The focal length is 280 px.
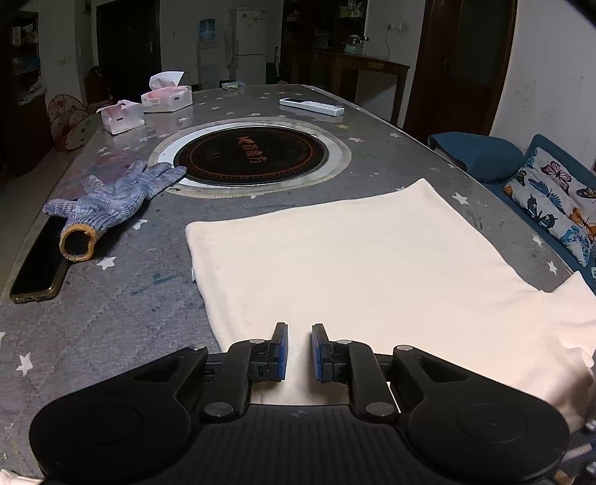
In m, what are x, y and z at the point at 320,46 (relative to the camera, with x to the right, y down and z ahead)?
(0.313, -3.310, 3.295)

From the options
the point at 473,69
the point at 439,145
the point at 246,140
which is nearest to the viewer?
the point at 246,140

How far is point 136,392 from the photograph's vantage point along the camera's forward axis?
60 mm

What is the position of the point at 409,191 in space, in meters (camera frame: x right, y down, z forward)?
(0.131, -0.084, 0.306)

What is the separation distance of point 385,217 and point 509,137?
1.833 m

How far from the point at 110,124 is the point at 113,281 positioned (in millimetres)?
487

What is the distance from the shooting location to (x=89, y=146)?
0.441 metres

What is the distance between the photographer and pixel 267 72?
378.1cm

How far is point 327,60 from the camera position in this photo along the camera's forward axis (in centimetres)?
173.4

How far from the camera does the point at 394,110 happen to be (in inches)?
87.79

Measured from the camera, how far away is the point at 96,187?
0.291m

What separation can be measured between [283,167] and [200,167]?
0.116m

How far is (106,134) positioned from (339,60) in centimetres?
184.4

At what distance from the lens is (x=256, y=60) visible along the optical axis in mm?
3460

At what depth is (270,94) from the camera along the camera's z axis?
2.286 feet

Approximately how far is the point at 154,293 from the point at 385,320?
0.173 m

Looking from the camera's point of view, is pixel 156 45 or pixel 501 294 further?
pixel 156 45

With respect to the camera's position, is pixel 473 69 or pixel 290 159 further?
pixel 473 69

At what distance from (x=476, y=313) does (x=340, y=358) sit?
0.509 ft

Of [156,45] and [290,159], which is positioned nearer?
[290,159]

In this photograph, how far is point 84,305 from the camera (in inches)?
6.92

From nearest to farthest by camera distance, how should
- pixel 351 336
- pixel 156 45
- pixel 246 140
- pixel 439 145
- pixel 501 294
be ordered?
pixel 351 336, pixel 501 294, pixel 246 140, pixel 439 145, pixel 156 45

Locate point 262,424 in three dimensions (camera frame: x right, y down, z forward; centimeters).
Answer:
(-0.9, 3.8, 5.7)
